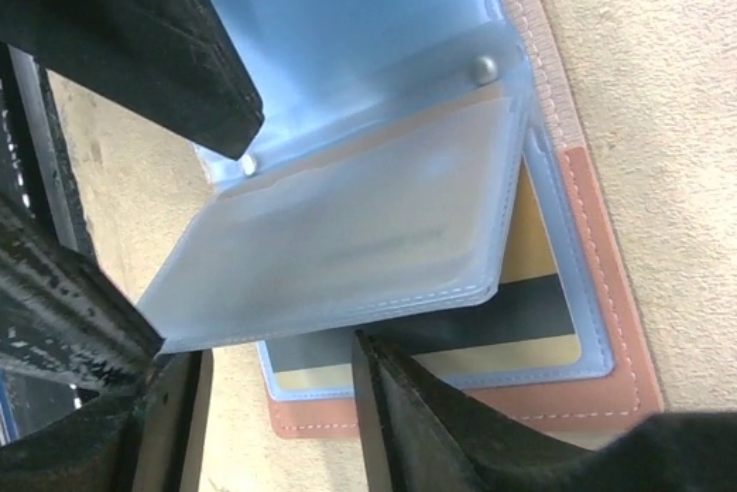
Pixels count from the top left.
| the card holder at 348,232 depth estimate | 0.12 m |
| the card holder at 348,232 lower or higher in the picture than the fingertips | higher |
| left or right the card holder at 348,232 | right |
